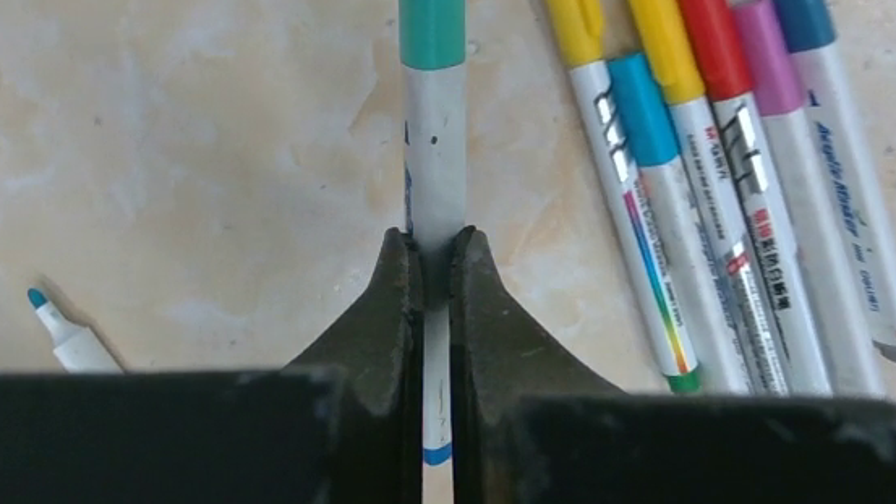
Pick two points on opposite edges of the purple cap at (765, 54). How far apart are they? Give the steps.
Actual size ≈ 3.0 cm
Endpoints: (749, 3), (785, 112)
Size in the image = √((785 - 749)² + (112 - 3)²) = 115 px
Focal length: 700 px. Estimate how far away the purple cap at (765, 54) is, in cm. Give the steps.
Depth = focal length × actual size / size in the image = 700 × 3.0 / 115 = 18.3 cm
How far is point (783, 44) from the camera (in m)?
0.182
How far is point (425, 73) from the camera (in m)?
0.128
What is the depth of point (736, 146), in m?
0.187
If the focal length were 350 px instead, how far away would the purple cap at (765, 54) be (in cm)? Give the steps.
Depth = focal length × actual size / size in the image = 350 × 3.0 / 115 = 9.1 cm
